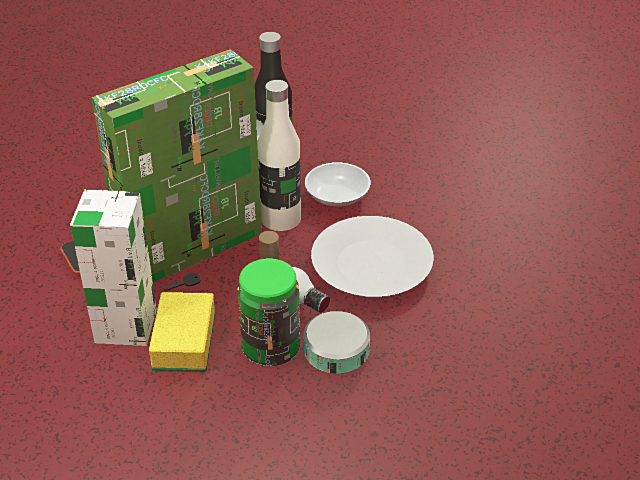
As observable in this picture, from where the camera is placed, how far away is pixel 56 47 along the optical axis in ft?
6.324

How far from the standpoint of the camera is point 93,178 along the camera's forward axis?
162.0 centimetres

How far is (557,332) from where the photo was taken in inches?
53.71

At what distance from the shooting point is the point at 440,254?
58.37 inches

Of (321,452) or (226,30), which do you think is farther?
(226,30)

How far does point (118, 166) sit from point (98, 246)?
11.7cm

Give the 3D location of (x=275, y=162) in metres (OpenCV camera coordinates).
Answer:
(-0.062, -0.108, 1.442)

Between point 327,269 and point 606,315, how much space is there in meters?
0.383

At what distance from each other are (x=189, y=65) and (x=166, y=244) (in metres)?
0.248

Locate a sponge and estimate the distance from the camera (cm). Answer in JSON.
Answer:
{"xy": [182, 332], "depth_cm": 131.0}

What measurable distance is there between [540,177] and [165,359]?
678 mm

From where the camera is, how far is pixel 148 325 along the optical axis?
135.0cm

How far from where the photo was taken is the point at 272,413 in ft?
4.134

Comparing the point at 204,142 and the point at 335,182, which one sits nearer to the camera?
the point at 204,142

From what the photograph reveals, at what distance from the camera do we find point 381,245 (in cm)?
149.2

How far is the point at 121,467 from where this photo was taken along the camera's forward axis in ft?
3.934

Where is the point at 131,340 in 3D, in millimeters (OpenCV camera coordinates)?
(-245, 130, 1340)

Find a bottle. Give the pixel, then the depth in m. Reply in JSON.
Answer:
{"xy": [279, 163], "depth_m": 1.443}

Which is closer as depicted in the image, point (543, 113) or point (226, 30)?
point (543, 113)
